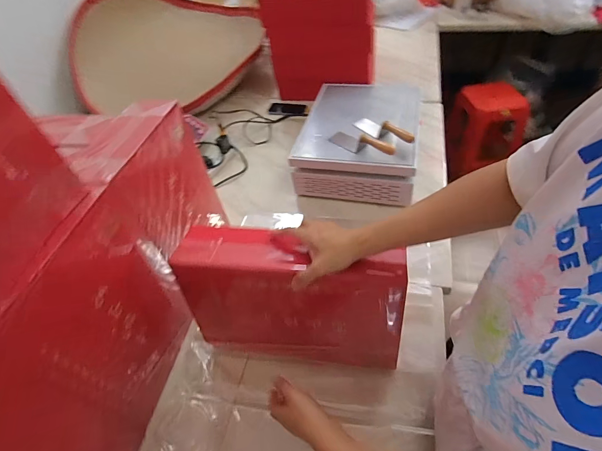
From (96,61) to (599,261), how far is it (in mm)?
1871

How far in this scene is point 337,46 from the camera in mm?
1126

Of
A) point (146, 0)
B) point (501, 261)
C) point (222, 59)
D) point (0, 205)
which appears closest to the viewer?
point (501, 261)

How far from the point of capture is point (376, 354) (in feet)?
1.92

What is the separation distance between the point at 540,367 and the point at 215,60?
1917mm

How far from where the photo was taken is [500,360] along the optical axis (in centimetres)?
31.0

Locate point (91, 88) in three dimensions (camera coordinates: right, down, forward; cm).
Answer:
(-93.8, -62.5, 158.2)

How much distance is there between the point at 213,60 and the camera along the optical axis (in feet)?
5.79

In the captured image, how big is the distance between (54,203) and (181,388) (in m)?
0.41

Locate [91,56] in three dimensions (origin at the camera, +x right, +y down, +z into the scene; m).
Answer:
(-0.903, -0.740, 1.513)

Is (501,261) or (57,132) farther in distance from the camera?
(57,132)

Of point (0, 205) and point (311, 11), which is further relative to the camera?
point (311, 11)

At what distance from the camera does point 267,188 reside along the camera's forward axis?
40.05 inches

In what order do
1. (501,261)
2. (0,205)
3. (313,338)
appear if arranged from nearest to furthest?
1. (501,261)
2. (0,205)
3. (313,338)

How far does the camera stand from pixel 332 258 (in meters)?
0.45

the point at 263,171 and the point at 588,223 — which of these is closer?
the point at 588,223

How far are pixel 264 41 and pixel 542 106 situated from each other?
1699mm

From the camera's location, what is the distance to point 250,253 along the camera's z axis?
529mm

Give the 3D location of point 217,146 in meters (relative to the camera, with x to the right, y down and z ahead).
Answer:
(-0.257, -0.251, 1.082)

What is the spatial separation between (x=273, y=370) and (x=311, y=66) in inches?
40.01

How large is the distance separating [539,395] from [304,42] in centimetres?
116.3

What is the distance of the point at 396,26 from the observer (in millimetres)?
1798

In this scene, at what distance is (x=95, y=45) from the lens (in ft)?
4.92
